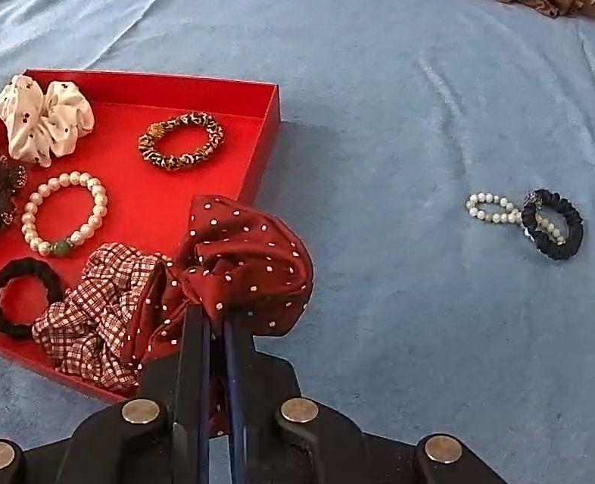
Along the camera's viewing axis, point (360, 177) is 315 mm out.
From the lens, point (366, 29) is about 412 mm away.
The distance between the lens and point (88, 330) is 224 mm.
Going straight from point (314, 196) to point (366, 29) covers 209 mm.
The image puts point (508, 110) at a depth of 347 mm.
Straight-line distance, point (88, 330) to point (100, 447): 181 mm.
Point (314, 196) has a depth from the camera of 307 mm.
